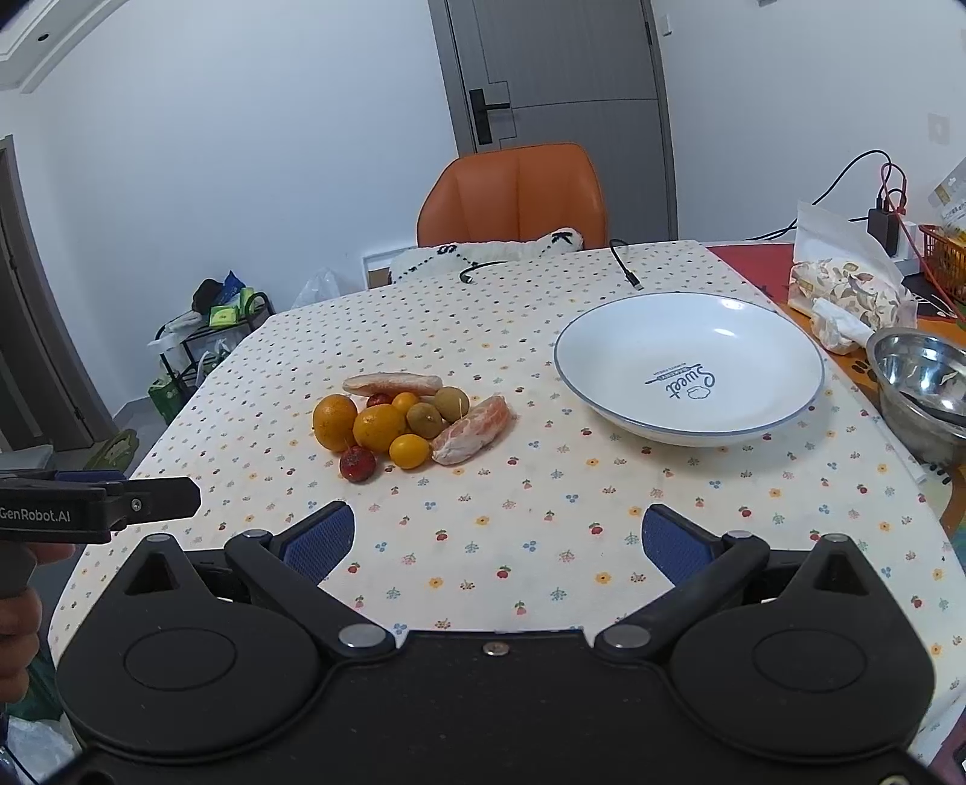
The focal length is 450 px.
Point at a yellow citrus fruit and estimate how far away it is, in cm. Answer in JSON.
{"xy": [377, 426], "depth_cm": 31.4}
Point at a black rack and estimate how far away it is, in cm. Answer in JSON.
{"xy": [249, 314], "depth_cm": 175.5}
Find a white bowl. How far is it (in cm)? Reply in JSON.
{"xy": [689, 369], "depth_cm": 34.6}
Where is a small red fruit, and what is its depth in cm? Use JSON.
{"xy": [357, 464], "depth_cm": 30.4}
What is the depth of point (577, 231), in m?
0.941
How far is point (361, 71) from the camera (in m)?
1.403
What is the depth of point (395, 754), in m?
0.036
